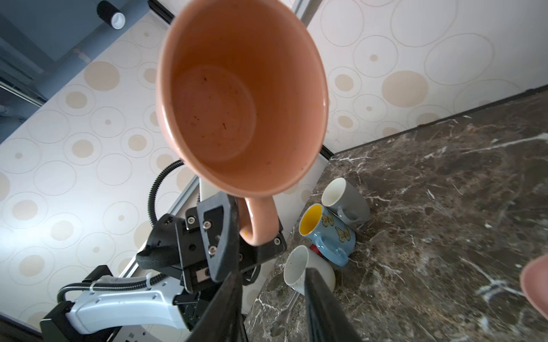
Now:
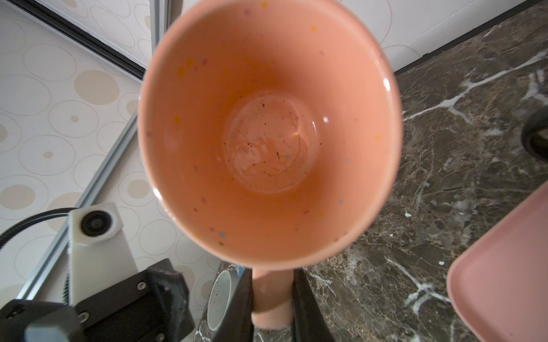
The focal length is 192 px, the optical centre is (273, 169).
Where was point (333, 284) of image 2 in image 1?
[402, 273]
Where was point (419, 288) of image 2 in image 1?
[492, 283]
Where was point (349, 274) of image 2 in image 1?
[420, 267]
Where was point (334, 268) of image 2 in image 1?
[404, 261]
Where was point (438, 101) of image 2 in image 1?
[536, 133]
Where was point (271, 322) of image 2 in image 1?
moved
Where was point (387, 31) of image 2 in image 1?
[487, 67]
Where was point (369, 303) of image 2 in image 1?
[438, 290]
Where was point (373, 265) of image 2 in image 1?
[446, 262]
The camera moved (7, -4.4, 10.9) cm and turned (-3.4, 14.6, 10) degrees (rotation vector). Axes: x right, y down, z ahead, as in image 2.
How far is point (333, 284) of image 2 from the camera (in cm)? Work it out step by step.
In image 1: (402, 273)
Lens distortion: small, but non-square pixels can throw off triangulation
Depth by eye ~ 28.2 cm
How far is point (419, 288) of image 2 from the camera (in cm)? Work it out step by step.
In image 1: (492, 283)
Lens distortion: small, but non-square pixels can throw off triangulation
Depth by eye ~ 20.1 cm
